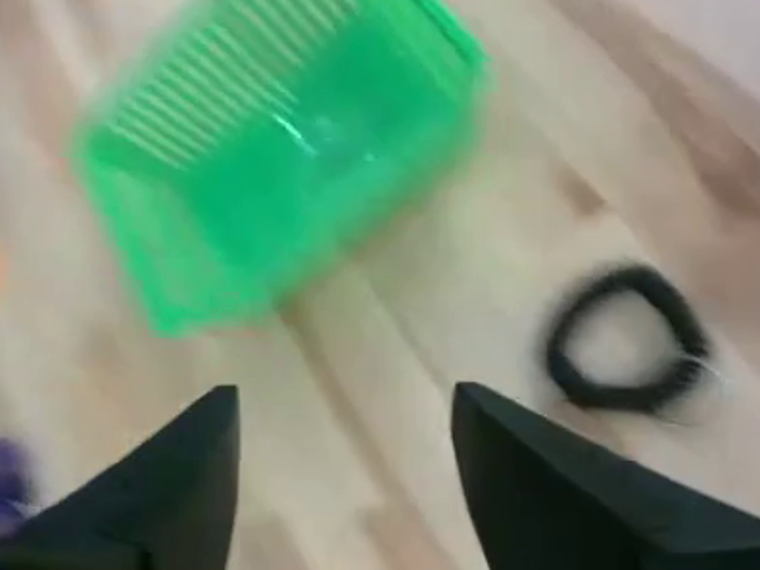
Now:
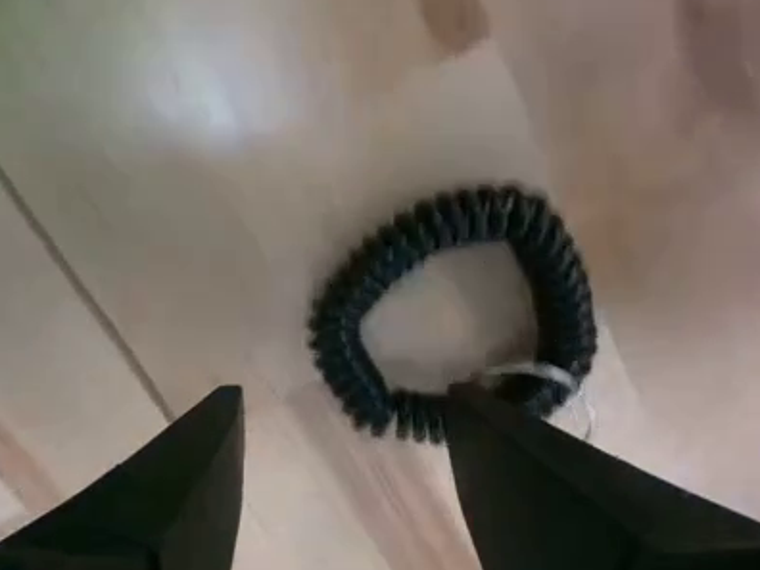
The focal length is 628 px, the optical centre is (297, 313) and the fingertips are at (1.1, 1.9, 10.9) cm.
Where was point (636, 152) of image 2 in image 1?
[704, 245]
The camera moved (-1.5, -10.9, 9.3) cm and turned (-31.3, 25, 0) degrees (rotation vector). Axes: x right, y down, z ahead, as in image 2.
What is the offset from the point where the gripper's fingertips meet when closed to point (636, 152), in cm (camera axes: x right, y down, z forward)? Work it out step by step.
Same point in image 1: (704, 245)
Lens distortion: small
Corrected for the turn = (704, 245) rotated by (31.3, -25, 0) degrees = (426, -120)
Shift in y = -120 - 152 = -272 px
Pixels from centre = -120 - 313 = -433 px
Depth = (focal length * move down - pixels from centre * move ahead) / shift = (628 * (-10.9) - (-433) * 9.3) / (-272) = (-6845.2 - (-4026.9)) / (-272) = -2818.3 / (-272) = 10.4 cm
Right of the camera = (x - centre x) * depth / focal length = (636 - 297) * 10.4 / 628 = 5.6 cm
Down from the camera = (y - centre y) * depth / focal length = (152 - 313) * 10.4 / 628 = -2.7 cm
Offset = (right, down, depth) - fingertips = (5.6, -2.7, 10.4) - (1.1, 1.9, 10.9) = (4.5, -4.6, -0.5) cm
Between the fingers? no
